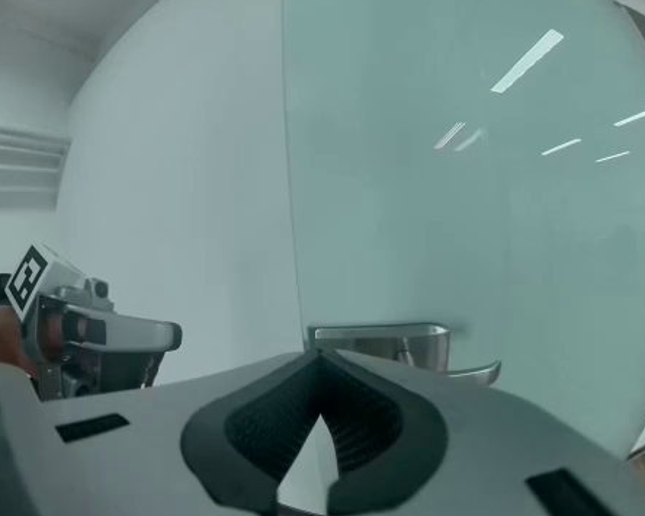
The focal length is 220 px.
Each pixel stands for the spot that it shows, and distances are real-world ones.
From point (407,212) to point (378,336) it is 6 inches.
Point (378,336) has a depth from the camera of 10 inches.
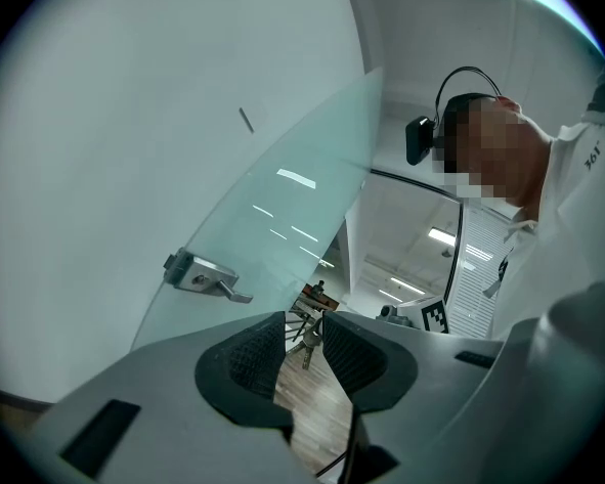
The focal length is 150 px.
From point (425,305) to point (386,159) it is 58 inches.
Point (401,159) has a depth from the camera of 46 inches.
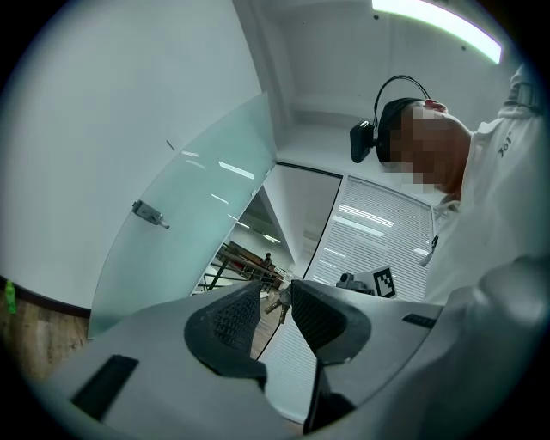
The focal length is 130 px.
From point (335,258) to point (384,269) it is 34 inches.
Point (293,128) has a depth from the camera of 71 inches.
